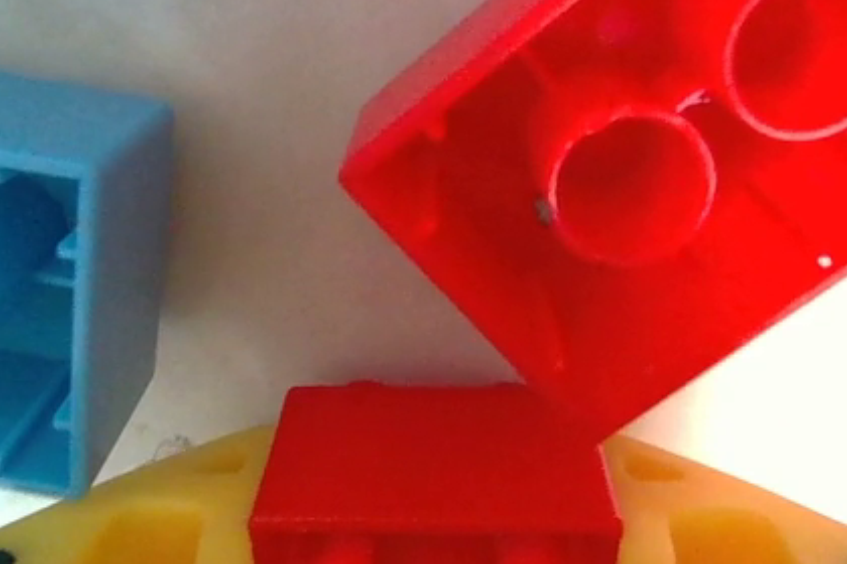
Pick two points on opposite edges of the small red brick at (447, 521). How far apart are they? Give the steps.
True span ≈ 3.0 cm
Edges: (251, 521), (618, 521)
Apparent span = 618 − 251 = 367 px
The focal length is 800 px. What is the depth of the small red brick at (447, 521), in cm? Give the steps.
Distance from the camera = focal length × true span ÷ apparent span = 800 × 3.0 ÷ 367 = 6.5 cm
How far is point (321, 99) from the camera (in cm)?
8.0
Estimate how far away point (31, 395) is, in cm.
7.6
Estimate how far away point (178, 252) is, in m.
0.086
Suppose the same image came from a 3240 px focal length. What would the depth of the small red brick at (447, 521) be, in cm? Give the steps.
Distance from the camera = focal length × true span ÷ apparent span = 3240 × 3.0 ÷ 367 = 26.5 cm
